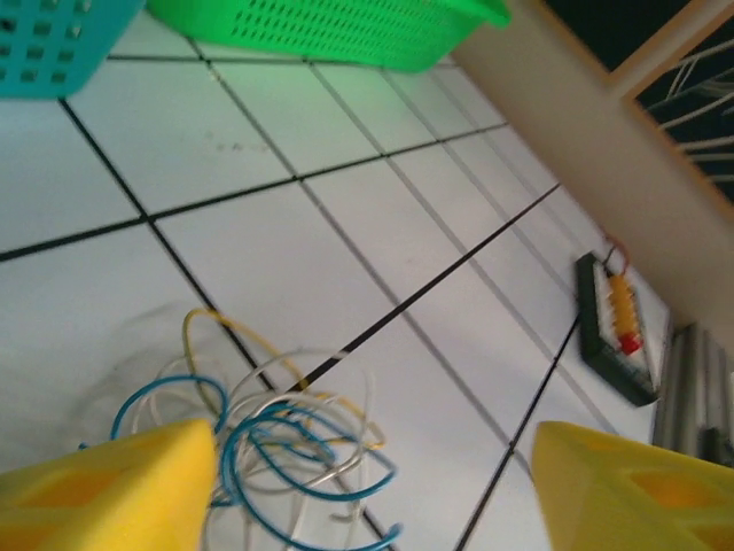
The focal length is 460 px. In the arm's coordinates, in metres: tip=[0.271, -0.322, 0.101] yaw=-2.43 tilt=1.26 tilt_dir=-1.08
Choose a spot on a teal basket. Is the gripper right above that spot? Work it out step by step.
Teal basket: pixel (54, 40)
Spot straight below the gripper: (215, 530)
Error right in the picture ~ -0.113 m
Error up in the picture ~ 0.142 m
Picture right, in the arm's axes = (cos(yaw), sin(yaw)) = (cos(-2.43), sin(-2.43)) = (-0.757, -0.653)
Picture up, in the arm's axes = (-sin(yaw), cos(yaw)) = (0.653, -0.757)
Move = error right * picture right + error up * picture up = -0.113 * (-0.757, -0.653) + 0.142 * (0.653, -0.757) = (0.178, -0.034) m
New position = tip + move = (0.271, -0.322) + (0.178, -0.034) = (0.449, -0.356) m
Length of the move = sqrt(0.178**2 + (-0.034)**2) = 0.181 m
Lined up (within 0.02 m)? 0.181 >= 0.02, so no
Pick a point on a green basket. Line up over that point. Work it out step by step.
Green basket: pixel (404, 35)
Spot straight below the gripper: (215, 530)
Error right in the picture ~ 0.057 m
Error up in the picture ~ 0.371 m
Picture right, in the arm's axes = (cos(yaw), sin(yaw)) = (cos(-2.43), sin(-2.43)) = (-0.757, -0.653)
Picture up, in the arm's axes = (-sin(yaw), cos(yaw)) = (0.653, -0.757)
Move = error right * picture right + error up * picture up = 0.057 * (-0.757, -0.653) + 0.371 * (0.653, -0.757) = (0.199, -0.318) m
New position = tip + move = (0.271, -0.322) + (0.199, -0.318) = (0.470, -0.640) m
Length of the move = sqrt(0.199**2 + (-0.318)**2) = 0.375 m
Already lined up (within 0.02 m)? 0.375 >= 0.02, so no
